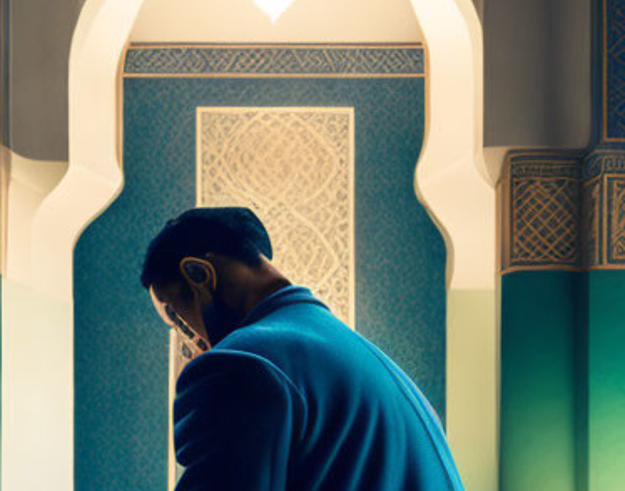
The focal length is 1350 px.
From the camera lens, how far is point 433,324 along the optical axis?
6.77 m

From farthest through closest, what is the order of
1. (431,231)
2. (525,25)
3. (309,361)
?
(431,231) → (525,25) → (309,361)

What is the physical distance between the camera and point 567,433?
5617 mm

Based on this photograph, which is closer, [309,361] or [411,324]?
[309,361]

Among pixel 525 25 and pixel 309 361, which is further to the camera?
pixel 525 25

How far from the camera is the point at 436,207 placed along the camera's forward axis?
6.64 meters

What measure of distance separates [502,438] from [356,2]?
247 centimetres

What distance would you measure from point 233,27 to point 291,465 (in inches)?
182

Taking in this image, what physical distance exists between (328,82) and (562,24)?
1524 millimetres

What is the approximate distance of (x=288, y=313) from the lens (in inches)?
109

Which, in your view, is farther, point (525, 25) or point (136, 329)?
point (136, 329)

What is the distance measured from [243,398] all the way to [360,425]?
254mm

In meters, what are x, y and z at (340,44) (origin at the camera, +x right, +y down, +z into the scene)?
(0.15, -1.02, 6.92)

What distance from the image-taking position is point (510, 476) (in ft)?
18.5

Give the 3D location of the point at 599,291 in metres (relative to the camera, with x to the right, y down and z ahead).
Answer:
(1.19, 0.19, 5.51)

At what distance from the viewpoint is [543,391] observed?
5656mm

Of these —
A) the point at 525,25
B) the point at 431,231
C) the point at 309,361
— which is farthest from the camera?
the point at 431,231

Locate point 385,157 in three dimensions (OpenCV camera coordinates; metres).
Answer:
(0.37, -0.44, 6.87)

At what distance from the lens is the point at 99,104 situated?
6.42 meters

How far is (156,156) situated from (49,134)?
106 cm

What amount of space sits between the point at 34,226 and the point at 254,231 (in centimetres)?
346

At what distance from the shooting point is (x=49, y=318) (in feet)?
21.1

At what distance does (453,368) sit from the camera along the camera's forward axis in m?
6.65
